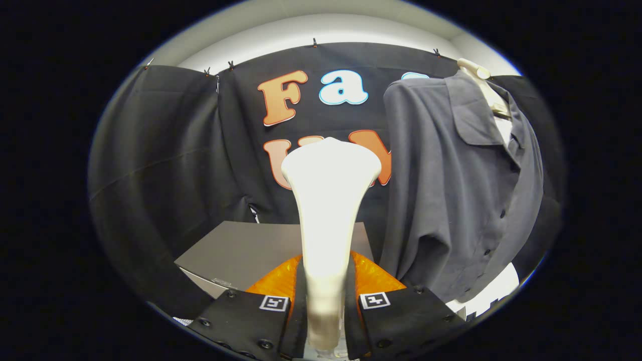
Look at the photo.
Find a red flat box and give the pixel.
Red flat box not visible
